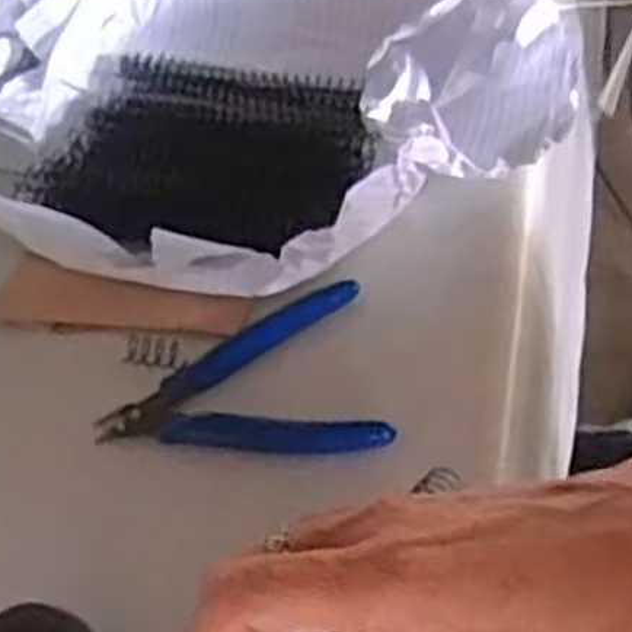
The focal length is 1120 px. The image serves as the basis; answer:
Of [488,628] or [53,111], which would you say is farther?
[53,111]

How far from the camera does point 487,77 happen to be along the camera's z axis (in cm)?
53.8

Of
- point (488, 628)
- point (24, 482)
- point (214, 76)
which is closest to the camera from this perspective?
point (488, 628)

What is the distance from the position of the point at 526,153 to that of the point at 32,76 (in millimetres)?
264

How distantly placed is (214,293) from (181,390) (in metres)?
0.05

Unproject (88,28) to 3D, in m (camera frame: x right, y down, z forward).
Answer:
(-0.125, -0.158, 0.610)

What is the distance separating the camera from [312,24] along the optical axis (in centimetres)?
61.0

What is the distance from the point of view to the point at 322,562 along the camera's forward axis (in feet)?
0.91

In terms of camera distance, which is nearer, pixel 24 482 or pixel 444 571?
pixel 444 571

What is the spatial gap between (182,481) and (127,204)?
0.479 feet

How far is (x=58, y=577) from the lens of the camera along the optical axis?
1.409 ft

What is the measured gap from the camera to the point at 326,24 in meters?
0.61

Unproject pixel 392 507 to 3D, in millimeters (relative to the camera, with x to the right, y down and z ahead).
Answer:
(20, 50, 295)

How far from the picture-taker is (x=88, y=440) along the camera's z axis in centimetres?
47.2

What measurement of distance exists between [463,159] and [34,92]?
23.2cm

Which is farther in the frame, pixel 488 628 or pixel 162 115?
pixel 162 115

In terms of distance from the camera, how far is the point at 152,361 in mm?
493

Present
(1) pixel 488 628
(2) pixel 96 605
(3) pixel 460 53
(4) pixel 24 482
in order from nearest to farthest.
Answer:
1. (1) pixel 488 628
2. (2) pixel 96 605
3. (4) pixel 24 482
4. (3) pixel 460 53

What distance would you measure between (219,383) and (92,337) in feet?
0.23

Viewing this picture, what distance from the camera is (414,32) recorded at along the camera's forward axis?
1.777 feet

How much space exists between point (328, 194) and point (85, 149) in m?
0.15

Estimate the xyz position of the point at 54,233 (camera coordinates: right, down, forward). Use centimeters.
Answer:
(-12.3, -3.9, 52.8)

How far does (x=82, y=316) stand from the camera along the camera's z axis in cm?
51.3
